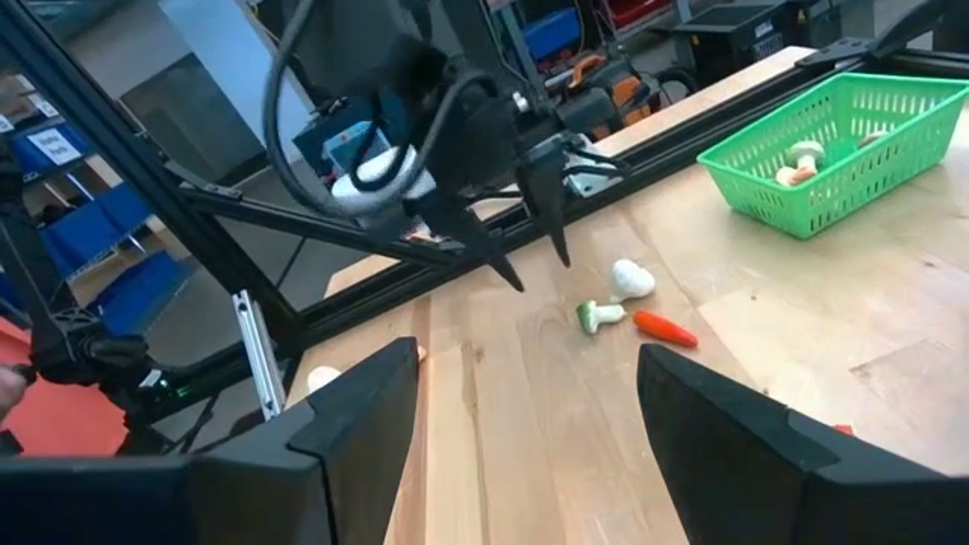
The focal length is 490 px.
Suppose someone pokes the garlic bulb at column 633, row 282 so it slides left in the picture; does it go away from the centre or toward the centre of the frame? Format: JSON

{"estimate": "toward the centre"}

Hand placement for shoving the red pepper at column 654, row 324 toward the gripper: right or left side of it, from the camera's view? Format: JSON

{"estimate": "right"}

If you covered the half of the photo that doesn't show the garlic bulb, which half would stay visible, right or left? Format: JSON

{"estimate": "right"}

